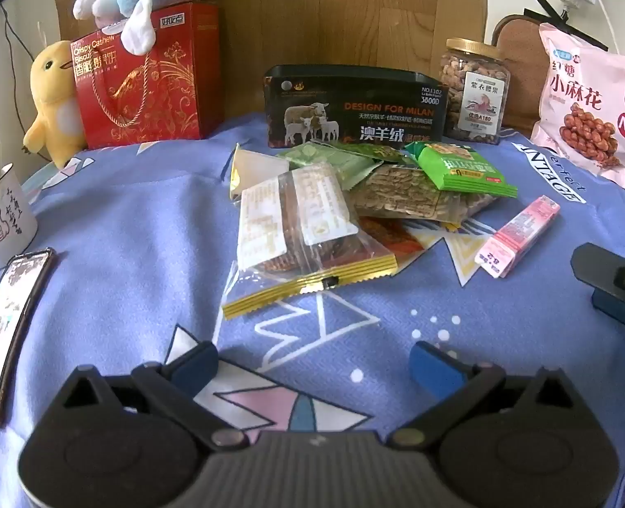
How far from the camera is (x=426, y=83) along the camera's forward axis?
10.74 inches

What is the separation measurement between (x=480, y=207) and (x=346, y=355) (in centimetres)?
16.7

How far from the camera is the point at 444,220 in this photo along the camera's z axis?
186 mm

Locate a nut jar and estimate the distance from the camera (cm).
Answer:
(474, 90), 32.6 cm

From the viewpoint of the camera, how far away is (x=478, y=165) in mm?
206

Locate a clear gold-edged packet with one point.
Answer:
(305, 238)

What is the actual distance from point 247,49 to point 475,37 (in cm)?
36.2

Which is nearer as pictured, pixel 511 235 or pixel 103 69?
pixel 511 235

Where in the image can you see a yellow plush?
(53, 99)

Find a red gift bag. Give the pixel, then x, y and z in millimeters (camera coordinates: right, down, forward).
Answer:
(142, 78), at (-218, -230, 301)

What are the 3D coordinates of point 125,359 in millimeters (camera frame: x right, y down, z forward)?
(-102, 55, 136)

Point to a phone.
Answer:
[11, 325]

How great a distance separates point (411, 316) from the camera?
0.16 metres

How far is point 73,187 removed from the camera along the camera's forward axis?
0.29 metres

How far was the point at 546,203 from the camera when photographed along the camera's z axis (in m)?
0.21

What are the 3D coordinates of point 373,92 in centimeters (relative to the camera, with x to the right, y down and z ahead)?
(6.2, -16.9, 28.3)

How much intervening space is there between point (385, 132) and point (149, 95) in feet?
0.99

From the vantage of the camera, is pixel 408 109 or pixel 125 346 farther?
pixel 408 109

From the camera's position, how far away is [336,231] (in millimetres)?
152

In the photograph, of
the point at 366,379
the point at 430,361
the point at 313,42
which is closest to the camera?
the point at 430,361

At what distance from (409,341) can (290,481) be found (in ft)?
0.38

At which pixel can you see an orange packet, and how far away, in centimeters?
(392, 236), 19.5 centimeters

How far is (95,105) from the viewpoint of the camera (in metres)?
0.32
